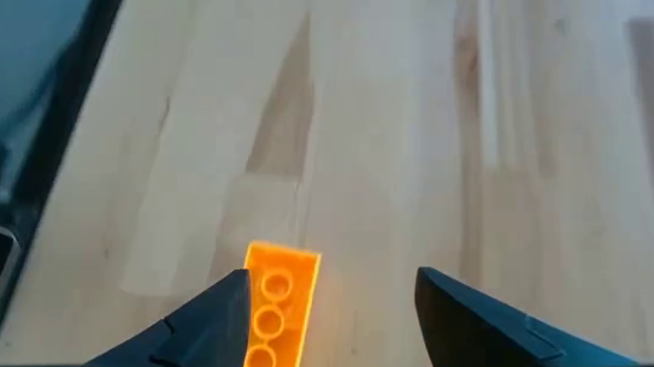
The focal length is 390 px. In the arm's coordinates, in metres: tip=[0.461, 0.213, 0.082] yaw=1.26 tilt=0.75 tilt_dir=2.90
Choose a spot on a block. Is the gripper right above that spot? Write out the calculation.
Block: pixel (272, 341)
Going straight down, the gripper lands at: (332, 322)
Gap right in the image ≈ -0.025 m
Gap up in the image ≈ -0.010 m
Image right, in the arm's axes = (cos(yaw), sin(yaw)) = (cos(1.26), sin(1.26)) = (0.306, 0.952)
Image up, in the arm's axes = (-sin(yaw), cos(yaw)) = (-0.952, 0.306)
Move = gap right * image right + gap up * image up = -0.025 * (0.306, 0.952) + (-0.010) * (-0.952, 0.306) = (0.002, -0.027) m
New position = tip + move = (0.461, 0.213) + (0.002, -0.027) = (0.463, 0.186) m
Length of the move = sqrt(0.002^2 + (-0.027)^2) = 0.027 m
Lined up (within 0.02 m)? 0.027 >= 0.02, so no
